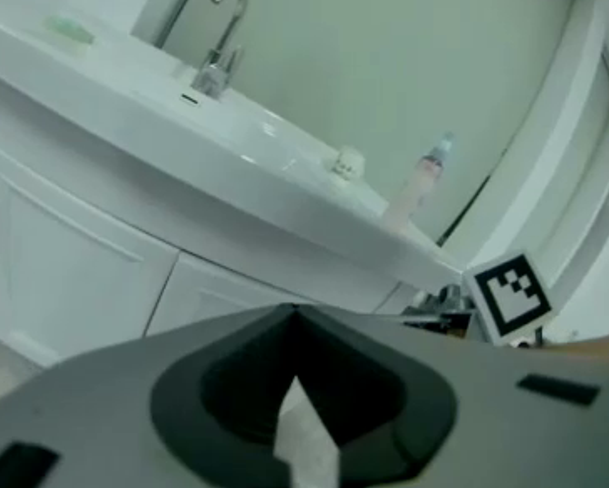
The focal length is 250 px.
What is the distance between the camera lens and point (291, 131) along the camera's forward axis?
642mm

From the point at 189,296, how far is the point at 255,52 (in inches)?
30.07

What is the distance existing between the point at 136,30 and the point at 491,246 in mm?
1644

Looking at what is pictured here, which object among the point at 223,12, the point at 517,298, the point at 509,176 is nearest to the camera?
the point at 517,298

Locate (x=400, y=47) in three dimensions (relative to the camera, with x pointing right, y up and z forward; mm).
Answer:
(369, 703, 712)

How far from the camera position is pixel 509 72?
2.694ft

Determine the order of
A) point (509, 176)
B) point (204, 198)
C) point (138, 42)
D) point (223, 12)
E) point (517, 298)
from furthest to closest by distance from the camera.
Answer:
1. point (509, 176)
2. point (223, 12)
3. point (138, 42)
4. point (204, 198)
5. point (517, 298)

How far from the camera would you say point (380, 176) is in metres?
0.998

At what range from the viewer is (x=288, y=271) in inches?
12.54

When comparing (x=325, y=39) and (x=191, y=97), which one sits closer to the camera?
(x=191, y=97)

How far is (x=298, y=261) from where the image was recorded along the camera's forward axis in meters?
0.311

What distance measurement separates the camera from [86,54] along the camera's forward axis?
320 mm

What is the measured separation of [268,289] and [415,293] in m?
0.231

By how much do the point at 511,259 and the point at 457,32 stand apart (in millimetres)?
1094

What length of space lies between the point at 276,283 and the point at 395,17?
98.0 centimetres

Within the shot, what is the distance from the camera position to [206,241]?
0.277 meters

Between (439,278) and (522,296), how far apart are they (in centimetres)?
16.7

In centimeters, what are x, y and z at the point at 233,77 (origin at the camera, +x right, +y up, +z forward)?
(-23.8, 53.9, 68.9)

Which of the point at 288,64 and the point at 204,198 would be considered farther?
the point at 288,64

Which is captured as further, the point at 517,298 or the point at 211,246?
the point at 211,246

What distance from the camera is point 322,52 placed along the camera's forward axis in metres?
0.689

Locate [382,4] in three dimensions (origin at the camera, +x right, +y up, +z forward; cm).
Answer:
(29.0, 82.4, 61.1)

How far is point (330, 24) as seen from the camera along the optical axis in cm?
63.6
